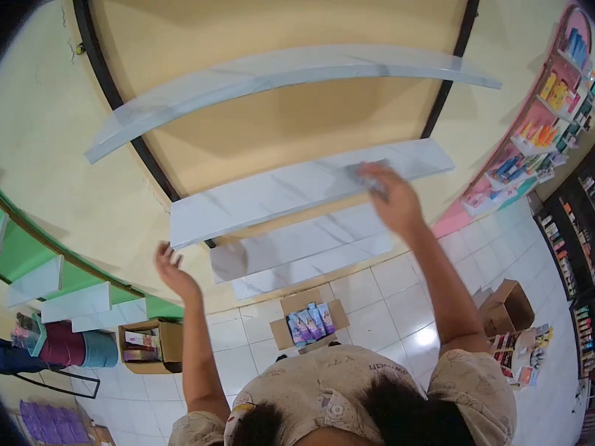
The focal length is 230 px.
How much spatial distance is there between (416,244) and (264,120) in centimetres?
32.3

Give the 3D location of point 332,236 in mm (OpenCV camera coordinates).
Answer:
(93, 36, 612)

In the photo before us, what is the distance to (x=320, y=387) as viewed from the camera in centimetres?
22.6

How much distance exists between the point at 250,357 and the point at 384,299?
907 mm

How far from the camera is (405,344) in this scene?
1149 mm

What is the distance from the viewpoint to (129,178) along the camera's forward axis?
332 millimetres

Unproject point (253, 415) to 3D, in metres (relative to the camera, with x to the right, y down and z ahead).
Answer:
(-0.053, 0.218, 0.189)

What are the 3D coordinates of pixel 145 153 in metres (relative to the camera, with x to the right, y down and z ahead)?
(-0.258, -0.119, 0.312)

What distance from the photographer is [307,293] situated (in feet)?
3.868

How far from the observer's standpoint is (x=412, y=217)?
334mm

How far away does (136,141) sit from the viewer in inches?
11.17

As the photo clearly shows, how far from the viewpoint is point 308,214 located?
2.057ft

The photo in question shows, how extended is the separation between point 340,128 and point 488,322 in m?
1.484

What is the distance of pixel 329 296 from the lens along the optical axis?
1.207 meters

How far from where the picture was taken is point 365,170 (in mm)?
381
